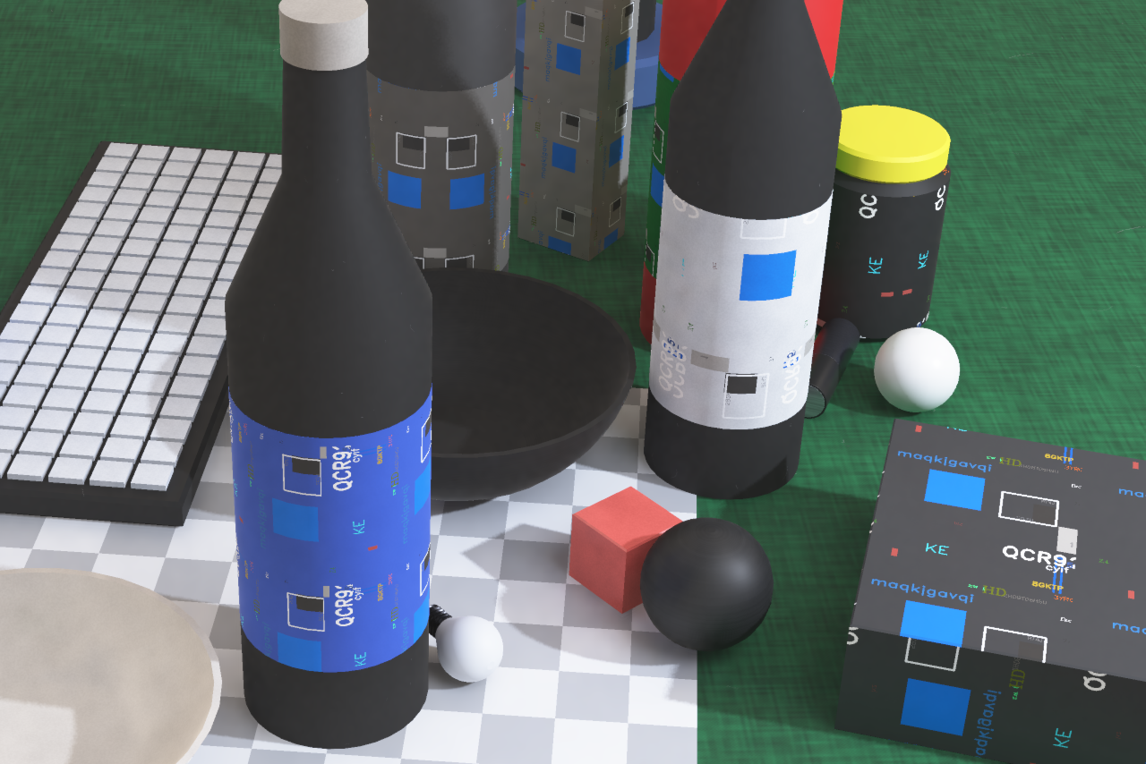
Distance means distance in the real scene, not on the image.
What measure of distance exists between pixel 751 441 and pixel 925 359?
0.118 meters

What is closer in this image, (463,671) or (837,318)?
(463,671)

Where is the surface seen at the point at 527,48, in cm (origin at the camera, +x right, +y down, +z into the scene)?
(-2.5, -18.1, 115.0)

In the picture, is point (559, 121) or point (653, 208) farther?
point (559, 121)

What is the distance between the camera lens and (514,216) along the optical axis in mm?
1236

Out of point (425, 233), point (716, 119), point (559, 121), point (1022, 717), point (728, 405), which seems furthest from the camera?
point (559, 121)

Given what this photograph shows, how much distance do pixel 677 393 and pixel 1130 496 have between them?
0.685 ft

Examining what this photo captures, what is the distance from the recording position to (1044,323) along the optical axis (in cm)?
115.9

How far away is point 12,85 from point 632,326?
18.75 inches

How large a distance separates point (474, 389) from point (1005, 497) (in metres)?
0.281

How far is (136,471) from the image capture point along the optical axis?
3.188ft

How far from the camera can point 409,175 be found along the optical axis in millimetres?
1049

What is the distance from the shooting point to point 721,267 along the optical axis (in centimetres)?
93.8

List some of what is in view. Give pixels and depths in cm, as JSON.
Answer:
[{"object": "ball", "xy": [706, 584], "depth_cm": 87.3}, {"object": "bulb", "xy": [466, 645], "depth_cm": 86.8}]

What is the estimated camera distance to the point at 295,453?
2.528 feet

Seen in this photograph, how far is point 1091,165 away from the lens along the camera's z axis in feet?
4.356

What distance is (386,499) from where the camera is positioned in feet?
2.591

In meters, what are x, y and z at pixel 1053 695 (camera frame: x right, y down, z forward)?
(0.189, 0.124, 0.835)
